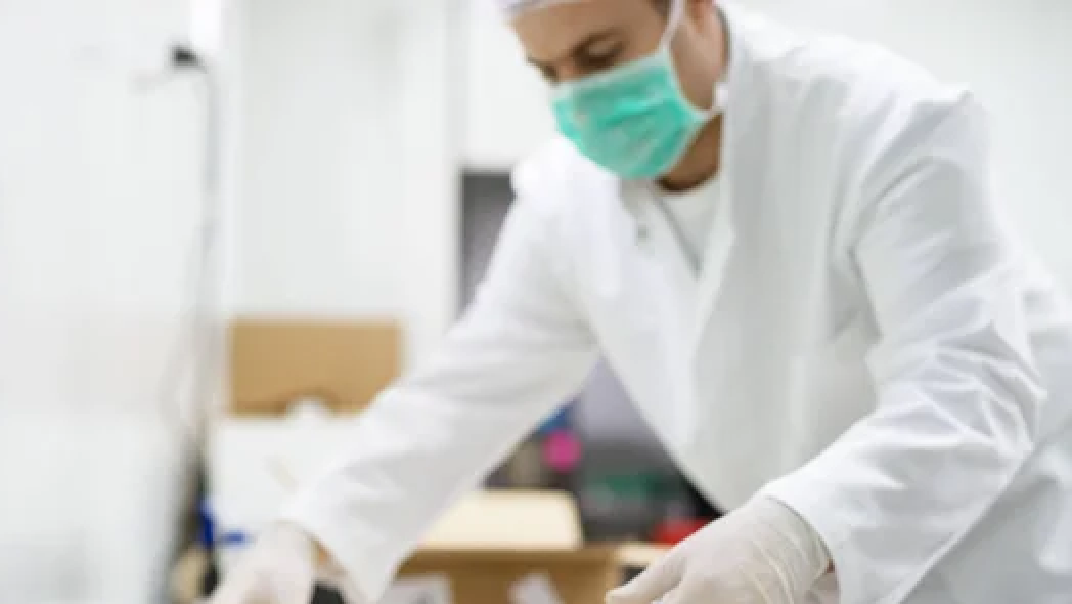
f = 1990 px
Estimate the distance between the camera and the white latex glove near (721, 600).
A: 1.32 metres
B: 1.97 metres

A

How far away does the lab coat sleeve near (923, 377) sit from the point where this was shot?
A: 0.21 metres
B: 1.45 metres
C: 0.39 metres
D: 0.76 metres

B

Depth to the cardboard box near (514, 566), please.
A: 2.35 metres
B: 0.83 metres
C: 1.66 metres
D: 1.17 metres

A

